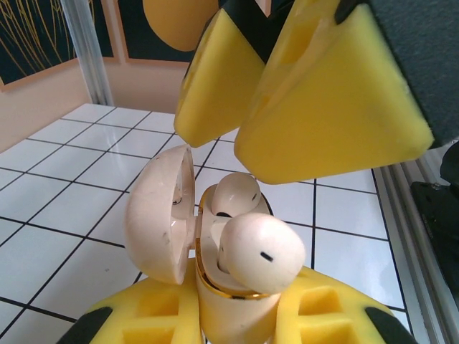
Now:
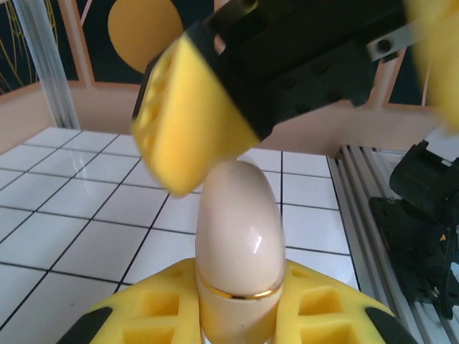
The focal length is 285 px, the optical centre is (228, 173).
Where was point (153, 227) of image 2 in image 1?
hidden
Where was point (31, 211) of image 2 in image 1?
[69, 182]
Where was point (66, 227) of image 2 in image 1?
[101, 197]
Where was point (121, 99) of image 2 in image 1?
[154, 76]
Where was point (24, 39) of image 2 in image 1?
[63, 15]
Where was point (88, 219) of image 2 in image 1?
[122, 191]
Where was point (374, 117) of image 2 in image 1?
hidden
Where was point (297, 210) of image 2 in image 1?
[332, 191]
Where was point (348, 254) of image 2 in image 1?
[386, 239]
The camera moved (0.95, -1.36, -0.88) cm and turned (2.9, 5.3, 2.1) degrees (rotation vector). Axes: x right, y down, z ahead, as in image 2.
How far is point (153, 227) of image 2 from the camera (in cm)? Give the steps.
In image 1: hidden, so can't triangulate
Depth ≈ 44.0 cm
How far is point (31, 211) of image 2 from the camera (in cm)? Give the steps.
In image 1: (69, 182)
Lens distortion: small
Corrected for the turn = (69, 182) rotated by (-2.9, -5.3, -2.1) degrees = (33, 204)
Disparity in y = 204 - 211 = -7 px, too small to triangulate
Depth ≈ 46.1 cm
